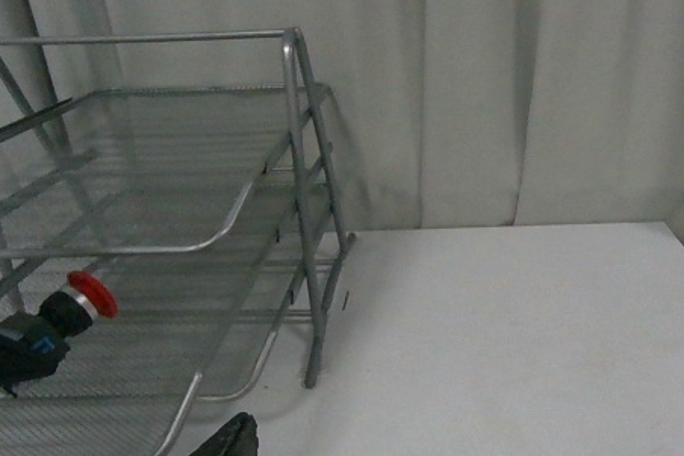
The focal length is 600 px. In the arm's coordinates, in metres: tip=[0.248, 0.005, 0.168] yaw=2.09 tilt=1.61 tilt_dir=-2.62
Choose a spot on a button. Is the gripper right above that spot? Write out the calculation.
Button: at (91, 297)
Spot straight below the gripper: below the image
Gap right in the image ≈ -0.222 m
Gap up in the image ≈ 0.242 m
Image right, in the arm's axes = (cos(yaw), sin(yaw)) = (cos(2.09), sin(2.09)) = (-0.496, 0.868)
Image up, in the arm's axes = (-sin(yaw), cos(yaw)) = (-0.868, -0.496)
Move = gap right × image right + gap up × image up = -0.222 × (-0.496, 0.868) + 0.242 × (-0.868, -0.496) = (-0.100, -0.313) m
New position = tip + move = (0.248, 0.005) + (-0.100, -0.313) = (0.148, -0.308) m
Length of the move = √((-0.100)² + (-0.313)²) = 0.329 m
Lined up (within 0.02 m)? 0.329 ≥ 0.02, so no
